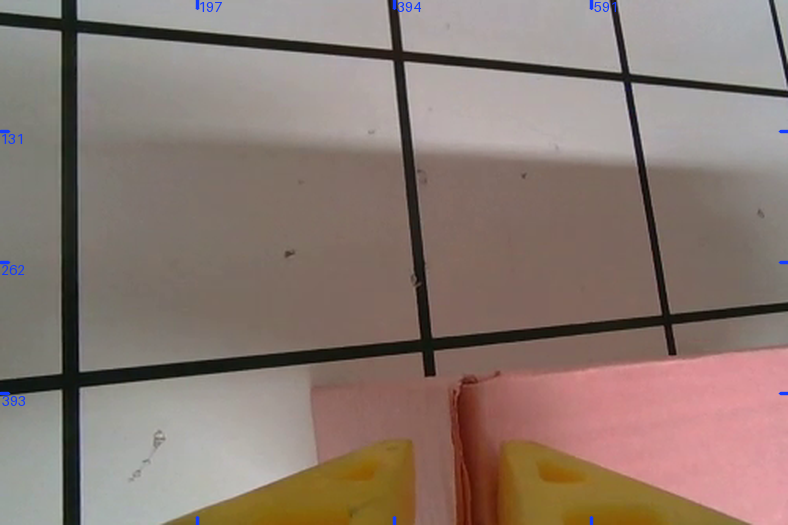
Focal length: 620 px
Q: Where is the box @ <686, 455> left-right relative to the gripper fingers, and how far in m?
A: Right by 0.040 meters
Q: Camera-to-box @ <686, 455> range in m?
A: 0.106 meters
